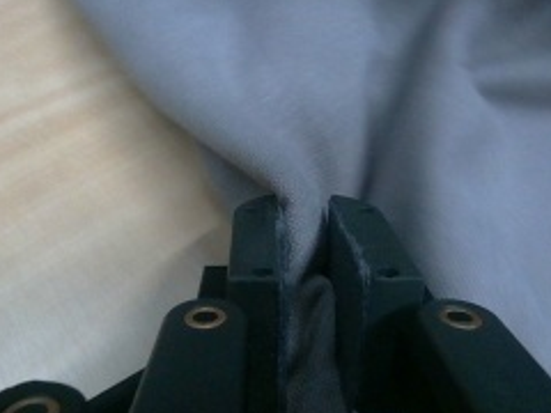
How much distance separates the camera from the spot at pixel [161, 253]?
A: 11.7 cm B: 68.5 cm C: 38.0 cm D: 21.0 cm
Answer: A
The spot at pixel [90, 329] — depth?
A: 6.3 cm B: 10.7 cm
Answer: B
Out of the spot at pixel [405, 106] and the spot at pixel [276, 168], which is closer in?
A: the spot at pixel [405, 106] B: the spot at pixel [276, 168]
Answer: B
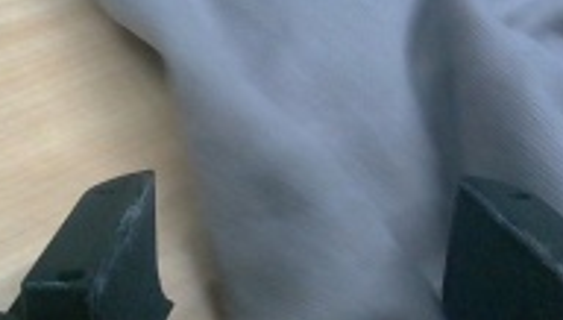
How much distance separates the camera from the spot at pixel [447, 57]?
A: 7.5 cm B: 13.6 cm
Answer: B
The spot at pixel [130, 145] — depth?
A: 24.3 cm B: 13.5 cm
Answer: B
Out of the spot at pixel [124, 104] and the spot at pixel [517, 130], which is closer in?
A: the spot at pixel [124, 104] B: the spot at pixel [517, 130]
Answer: B
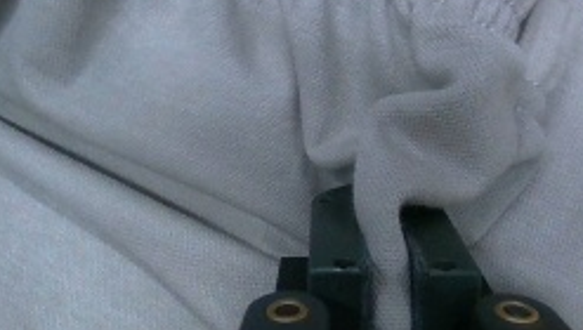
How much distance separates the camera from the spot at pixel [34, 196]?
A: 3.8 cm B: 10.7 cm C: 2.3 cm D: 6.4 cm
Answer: B
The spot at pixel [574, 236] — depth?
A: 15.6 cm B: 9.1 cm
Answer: B
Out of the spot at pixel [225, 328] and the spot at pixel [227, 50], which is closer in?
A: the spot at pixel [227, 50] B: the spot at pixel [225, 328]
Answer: B
